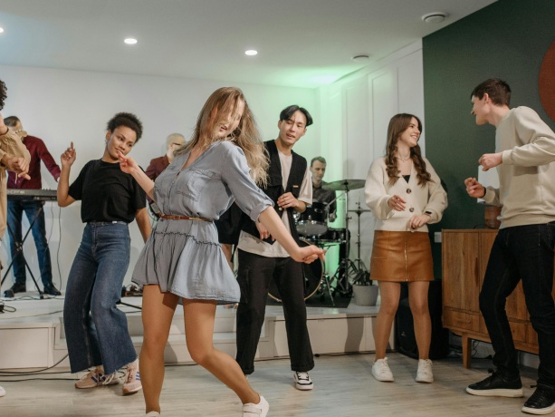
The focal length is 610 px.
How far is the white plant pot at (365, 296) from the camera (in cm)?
526.6
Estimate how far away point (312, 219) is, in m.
5.55
